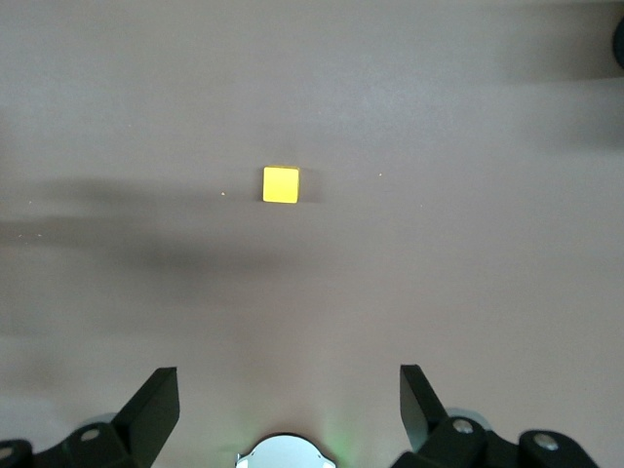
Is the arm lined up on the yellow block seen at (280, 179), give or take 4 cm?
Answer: no
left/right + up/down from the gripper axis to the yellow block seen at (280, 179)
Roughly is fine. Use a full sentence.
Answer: The alignment correction needed for the yellow block seen at (280, 179) in the end effector's frame is 3 cm left and 9 cm up.
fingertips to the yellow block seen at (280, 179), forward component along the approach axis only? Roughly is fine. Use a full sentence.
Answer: The approach depth from the fingertips to the yellow block seen at (280, 179) is about 39 cm.
